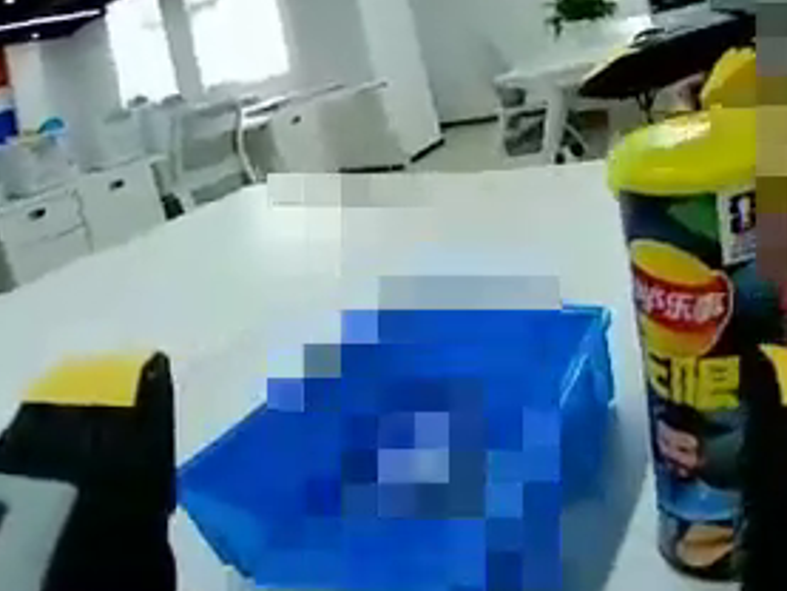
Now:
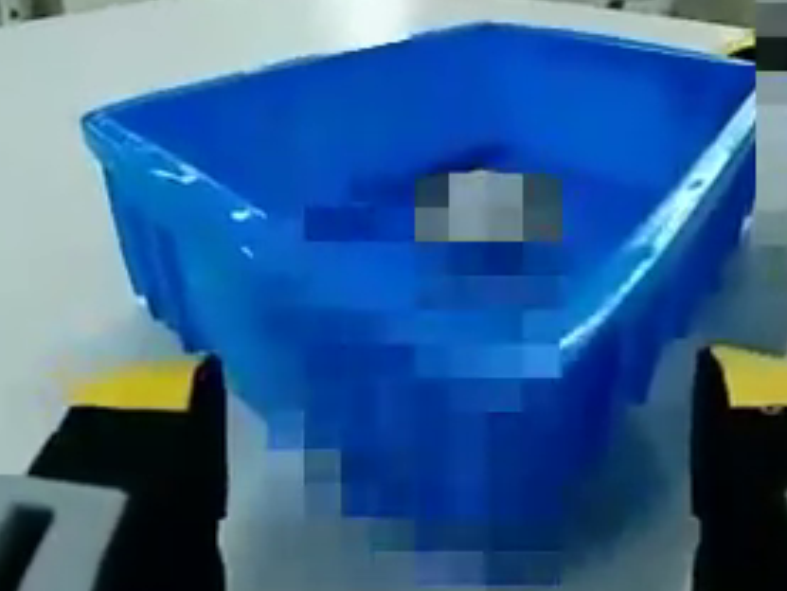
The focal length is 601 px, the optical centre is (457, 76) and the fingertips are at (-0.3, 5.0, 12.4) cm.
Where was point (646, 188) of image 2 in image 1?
[523, 411]
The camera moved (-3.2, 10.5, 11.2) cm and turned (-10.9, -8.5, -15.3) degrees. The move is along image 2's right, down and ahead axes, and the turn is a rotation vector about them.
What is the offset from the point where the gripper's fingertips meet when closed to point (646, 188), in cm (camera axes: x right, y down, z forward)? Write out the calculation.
Same point in image 1: (523, 411)
Lens distortion: too large to triangulate
Estimated depth ≈ 27.8 cm
Right of the camera ≈ 9.2 cm
Down from the camera ≈ 5.4 cm
Offset = (right, down, depth) - fingertips = (9.2, 5.4, 27.8) - (-0.3, 5.0, 12.4) = (9.5, 0.4, 15.4) cm
Between the fingers? no
